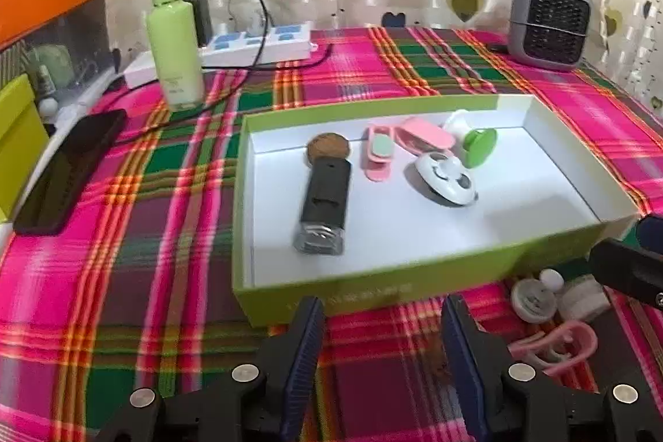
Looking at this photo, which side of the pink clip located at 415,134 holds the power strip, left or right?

left

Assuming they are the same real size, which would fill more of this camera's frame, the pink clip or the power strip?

the pink clip

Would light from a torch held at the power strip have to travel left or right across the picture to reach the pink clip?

right

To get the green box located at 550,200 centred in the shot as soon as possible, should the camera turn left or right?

right

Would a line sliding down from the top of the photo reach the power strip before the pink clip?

yes

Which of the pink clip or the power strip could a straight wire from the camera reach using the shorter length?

the pink clip

